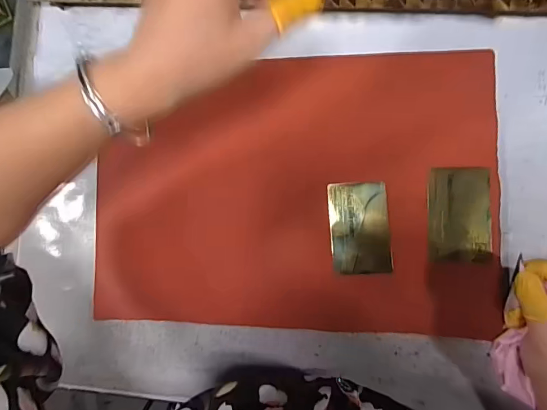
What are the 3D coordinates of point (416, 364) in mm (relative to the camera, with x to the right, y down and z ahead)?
(131, 146, 342)

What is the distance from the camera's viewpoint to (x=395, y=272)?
34.0 cm

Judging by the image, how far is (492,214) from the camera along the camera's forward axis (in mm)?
337

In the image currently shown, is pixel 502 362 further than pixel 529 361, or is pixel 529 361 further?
pixel 502 362

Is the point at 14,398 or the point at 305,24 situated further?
the point at 305,24

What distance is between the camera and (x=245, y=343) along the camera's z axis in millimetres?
363

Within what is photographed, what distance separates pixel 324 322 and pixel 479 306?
0.452 feet

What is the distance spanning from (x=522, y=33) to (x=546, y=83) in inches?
2.03

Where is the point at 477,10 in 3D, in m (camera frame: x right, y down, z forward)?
(0.185, -0.176, 0.339)

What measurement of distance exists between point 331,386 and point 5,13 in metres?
0.51

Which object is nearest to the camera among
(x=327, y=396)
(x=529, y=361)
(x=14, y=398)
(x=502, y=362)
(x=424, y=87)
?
(x=14, y=398)

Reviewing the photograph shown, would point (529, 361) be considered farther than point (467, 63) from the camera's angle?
No

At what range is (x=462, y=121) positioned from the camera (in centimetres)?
35.3

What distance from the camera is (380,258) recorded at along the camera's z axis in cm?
34.3

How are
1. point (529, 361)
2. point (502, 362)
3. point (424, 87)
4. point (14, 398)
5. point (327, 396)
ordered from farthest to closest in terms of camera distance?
point (424, 87), point (502, 362), point (529, 361), point (327, 396), point (14, 398)

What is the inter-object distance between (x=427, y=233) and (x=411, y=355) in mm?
113

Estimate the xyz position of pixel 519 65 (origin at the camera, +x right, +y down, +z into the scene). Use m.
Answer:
(0.230, -0.131, 0.350)

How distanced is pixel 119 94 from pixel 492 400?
0.39 m

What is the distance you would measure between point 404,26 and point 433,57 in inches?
1.66

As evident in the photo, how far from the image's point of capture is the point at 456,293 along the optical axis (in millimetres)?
336

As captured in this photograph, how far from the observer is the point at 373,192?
348 millimetres

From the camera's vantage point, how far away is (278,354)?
0.36 m

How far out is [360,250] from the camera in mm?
346
